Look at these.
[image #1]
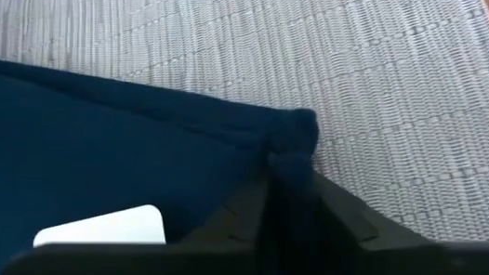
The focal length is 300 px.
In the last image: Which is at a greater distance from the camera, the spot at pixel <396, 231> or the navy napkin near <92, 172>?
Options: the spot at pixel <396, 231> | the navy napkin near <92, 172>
the navy napkin near <92, 172>

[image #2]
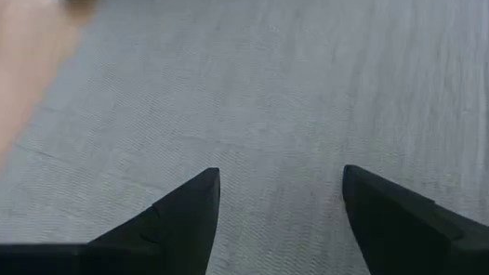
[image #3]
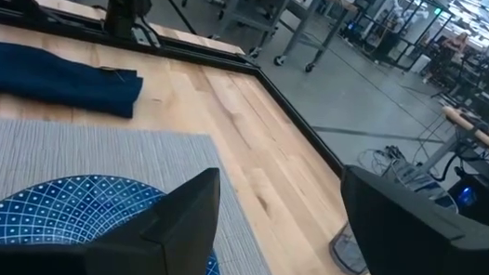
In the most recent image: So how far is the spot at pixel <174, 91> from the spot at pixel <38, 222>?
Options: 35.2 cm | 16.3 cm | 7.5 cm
35.2 cm

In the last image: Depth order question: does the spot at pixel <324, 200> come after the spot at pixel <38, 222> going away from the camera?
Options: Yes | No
Yes

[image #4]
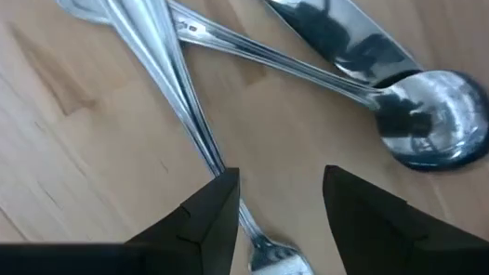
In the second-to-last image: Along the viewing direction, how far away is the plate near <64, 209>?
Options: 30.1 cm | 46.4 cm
30.1 cm

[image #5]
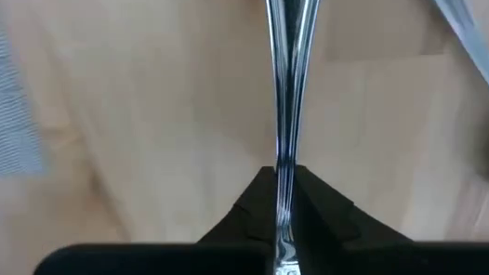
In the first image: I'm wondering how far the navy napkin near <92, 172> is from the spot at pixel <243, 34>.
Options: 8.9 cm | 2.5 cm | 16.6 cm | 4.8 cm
8.9 cm

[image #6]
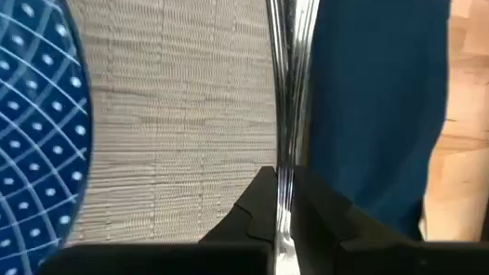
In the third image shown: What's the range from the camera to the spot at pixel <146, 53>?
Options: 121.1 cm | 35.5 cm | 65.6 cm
65.6 cm

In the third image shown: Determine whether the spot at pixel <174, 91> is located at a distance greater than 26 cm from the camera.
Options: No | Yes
Yes

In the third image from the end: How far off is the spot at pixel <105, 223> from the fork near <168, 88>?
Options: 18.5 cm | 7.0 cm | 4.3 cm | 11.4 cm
7.0 cm

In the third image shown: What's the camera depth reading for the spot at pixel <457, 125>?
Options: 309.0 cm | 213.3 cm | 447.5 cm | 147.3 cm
213.3 cm

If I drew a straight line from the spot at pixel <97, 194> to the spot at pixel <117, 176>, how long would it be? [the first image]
1.2 cm.

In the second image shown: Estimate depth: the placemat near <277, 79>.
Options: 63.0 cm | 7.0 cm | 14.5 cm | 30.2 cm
14.5 cm

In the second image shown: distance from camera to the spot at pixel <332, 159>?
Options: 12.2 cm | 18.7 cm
12.2 cm

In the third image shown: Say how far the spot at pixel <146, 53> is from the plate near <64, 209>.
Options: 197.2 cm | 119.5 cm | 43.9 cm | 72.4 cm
43.9 cm

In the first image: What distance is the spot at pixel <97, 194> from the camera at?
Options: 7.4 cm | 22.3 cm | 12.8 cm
12.8 cm

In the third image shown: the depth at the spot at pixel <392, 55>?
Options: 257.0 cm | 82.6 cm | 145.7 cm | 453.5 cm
453.5 cm

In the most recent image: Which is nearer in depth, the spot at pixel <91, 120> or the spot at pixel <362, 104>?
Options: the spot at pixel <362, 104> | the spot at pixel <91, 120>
the spot at pixel <91, 120>

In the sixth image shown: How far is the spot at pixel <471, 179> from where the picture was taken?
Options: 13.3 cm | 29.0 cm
29.0 cm

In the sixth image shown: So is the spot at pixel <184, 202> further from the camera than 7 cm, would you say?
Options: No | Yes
Yes

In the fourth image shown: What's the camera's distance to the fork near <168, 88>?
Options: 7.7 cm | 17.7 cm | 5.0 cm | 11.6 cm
11.6 cm

